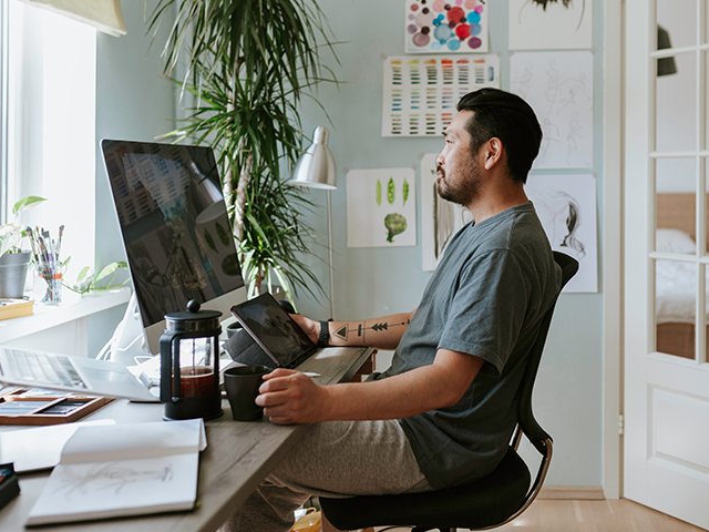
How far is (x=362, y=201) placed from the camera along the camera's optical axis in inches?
109

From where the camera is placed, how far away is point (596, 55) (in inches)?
104

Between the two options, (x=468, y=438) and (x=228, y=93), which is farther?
(x=228, y=93)

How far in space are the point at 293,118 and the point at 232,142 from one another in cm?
67

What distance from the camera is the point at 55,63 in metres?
2.11

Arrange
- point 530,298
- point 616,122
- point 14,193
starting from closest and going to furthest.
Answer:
point 530,298 < point 14,193 < point 616,122

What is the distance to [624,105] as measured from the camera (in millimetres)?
2616

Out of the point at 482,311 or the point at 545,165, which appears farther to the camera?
the point at 545,165

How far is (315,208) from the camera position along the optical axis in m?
2.80

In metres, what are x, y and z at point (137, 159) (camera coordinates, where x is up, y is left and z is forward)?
(0.22, 0.44, 1.21)

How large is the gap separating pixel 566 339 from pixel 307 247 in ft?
4.14

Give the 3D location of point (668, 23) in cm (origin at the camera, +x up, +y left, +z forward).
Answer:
(100, -130, 248)

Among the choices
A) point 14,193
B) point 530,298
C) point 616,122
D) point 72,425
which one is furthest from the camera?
point 616,122

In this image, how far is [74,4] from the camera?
185 centimetres

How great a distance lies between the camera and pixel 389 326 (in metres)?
1.69

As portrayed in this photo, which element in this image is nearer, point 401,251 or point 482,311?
point 482,311

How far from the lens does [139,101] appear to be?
2.42 meters

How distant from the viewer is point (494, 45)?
2.70 meters

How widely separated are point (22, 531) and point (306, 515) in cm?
159

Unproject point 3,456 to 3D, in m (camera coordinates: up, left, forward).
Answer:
(-0.27, 0.50, 0.85)

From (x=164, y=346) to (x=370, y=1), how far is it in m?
2.25

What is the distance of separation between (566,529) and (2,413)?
2.18 metres

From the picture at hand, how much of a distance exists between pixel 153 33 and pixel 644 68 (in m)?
2.09
